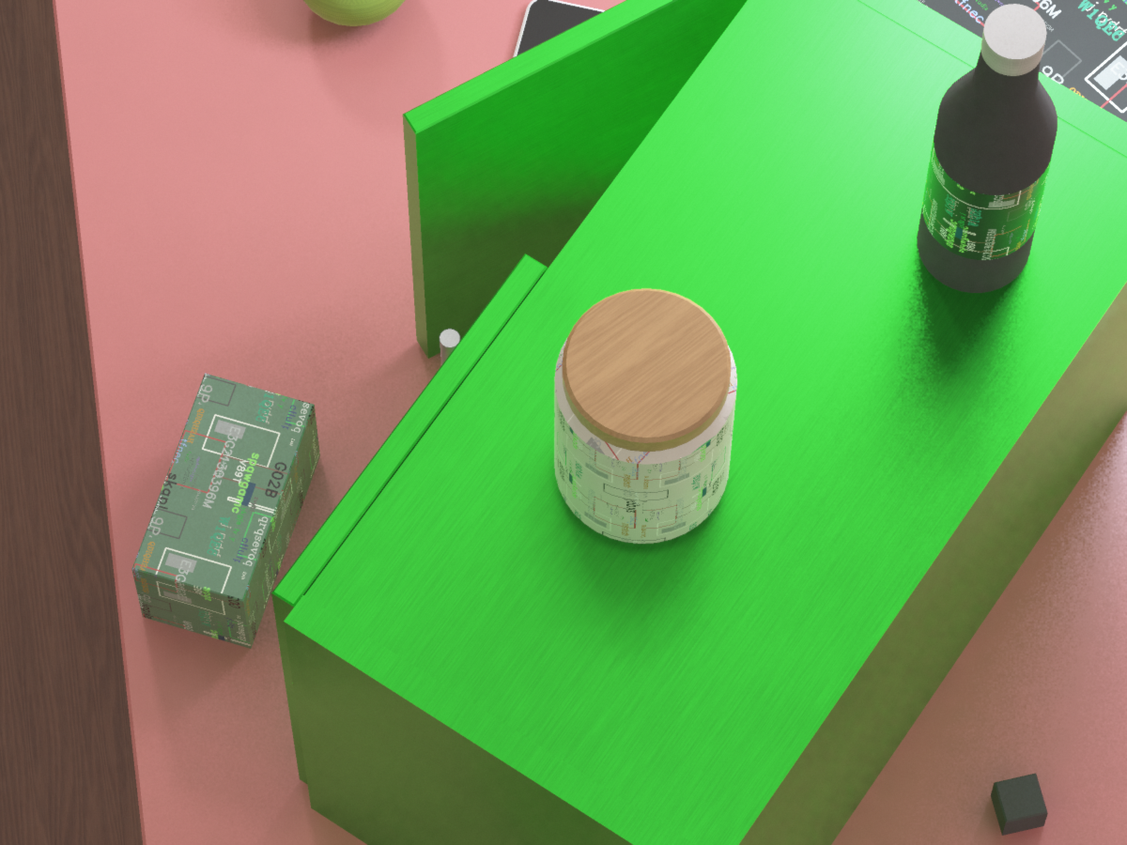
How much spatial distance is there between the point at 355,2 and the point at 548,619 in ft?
1.826

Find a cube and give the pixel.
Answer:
(1019, 804)

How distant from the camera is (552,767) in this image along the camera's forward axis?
2.299 meters

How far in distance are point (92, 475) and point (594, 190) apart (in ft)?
3.610

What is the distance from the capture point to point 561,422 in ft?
7.452

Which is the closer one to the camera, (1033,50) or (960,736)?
(1033,50)

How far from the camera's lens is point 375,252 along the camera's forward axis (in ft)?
8.983

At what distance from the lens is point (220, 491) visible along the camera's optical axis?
2.594 metres

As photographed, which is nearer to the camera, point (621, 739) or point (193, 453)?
point (621, 739)

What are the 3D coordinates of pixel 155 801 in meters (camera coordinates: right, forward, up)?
(-0.230, 2.601, -0.214)

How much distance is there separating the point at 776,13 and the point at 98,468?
1295mm

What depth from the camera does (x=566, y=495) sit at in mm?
2340

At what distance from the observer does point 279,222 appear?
274.5 centimetres

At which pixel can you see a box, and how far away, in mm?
(226, 511), 2589 mm

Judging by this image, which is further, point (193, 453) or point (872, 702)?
point (193, 453)

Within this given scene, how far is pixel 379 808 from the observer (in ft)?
8.245

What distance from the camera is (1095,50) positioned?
2.765 meters

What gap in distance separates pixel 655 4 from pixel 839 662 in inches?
15.20

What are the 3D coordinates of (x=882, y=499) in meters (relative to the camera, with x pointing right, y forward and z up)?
(0.163, 2.358, -0.039)
